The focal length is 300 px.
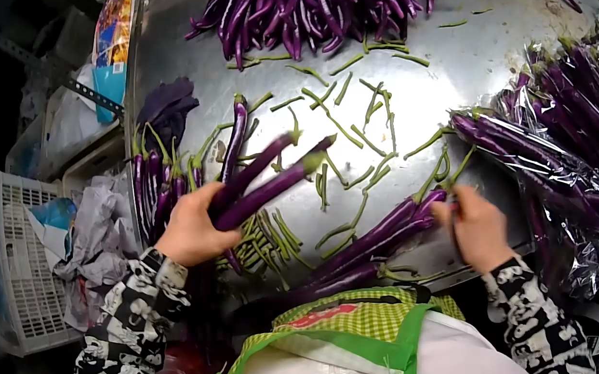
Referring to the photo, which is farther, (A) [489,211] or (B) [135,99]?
(B) [135,99]

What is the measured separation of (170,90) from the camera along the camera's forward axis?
0.661 metres

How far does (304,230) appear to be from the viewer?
0.566 meters

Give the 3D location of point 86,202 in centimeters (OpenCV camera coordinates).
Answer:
(-64.6, 5.5, 72.4)

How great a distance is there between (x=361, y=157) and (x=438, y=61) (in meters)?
0.282

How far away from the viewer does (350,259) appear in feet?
1.624

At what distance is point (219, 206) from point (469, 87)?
0.545 metres

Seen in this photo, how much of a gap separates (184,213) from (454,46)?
629 mm

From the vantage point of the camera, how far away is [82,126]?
3.198 feet

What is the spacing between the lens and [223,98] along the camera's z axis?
0.654m

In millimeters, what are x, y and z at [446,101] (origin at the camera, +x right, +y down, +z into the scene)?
(302, -177, 540)

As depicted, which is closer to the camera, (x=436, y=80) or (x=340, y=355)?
(x=340, y=355)

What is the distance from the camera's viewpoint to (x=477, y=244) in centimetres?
33.2

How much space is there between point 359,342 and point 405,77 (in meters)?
0.533

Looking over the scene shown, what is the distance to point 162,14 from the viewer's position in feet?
2.643

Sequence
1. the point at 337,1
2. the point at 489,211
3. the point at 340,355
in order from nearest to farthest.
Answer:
1. the point at 340,355
2. the point at 489,211
3. the point at 337,1

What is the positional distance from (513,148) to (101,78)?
1186 mm

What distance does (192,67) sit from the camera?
27.63 inches

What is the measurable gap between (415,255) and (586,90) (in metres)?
0.436

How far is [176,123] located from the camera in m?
0.654

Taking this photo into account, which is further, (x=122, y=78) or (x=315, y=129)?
(x=122, y=78)

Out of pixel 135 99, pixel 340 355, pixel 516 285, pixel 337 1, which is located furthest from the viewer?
pixel 135 99

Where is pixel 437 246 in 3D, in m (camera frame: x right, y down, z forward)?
(0.254, 0.114, 0.503)
